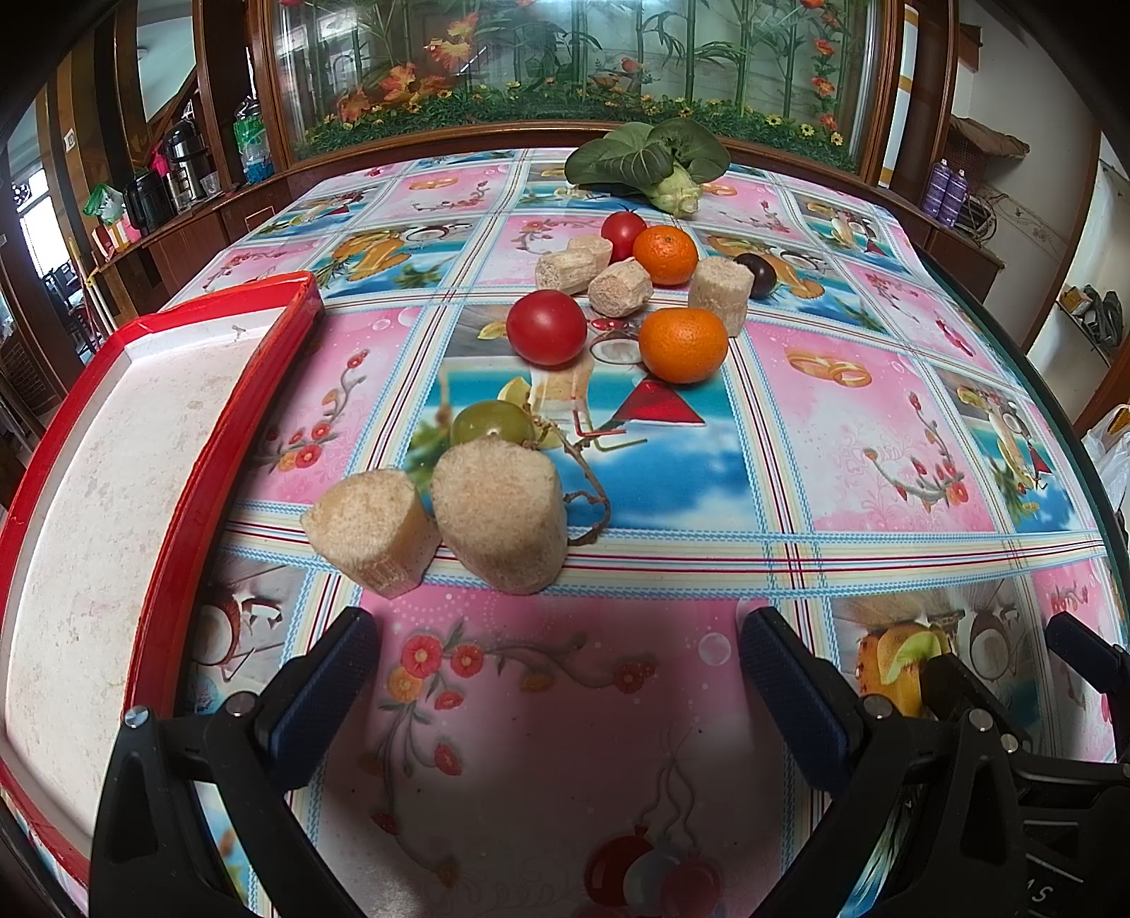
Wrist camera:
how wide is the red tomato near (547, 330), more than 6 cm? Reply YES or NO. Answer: NO
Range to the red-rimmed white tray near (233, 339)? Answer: 19.8 cm
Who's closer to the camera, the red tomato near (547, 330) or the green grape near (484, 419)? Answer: the green grape
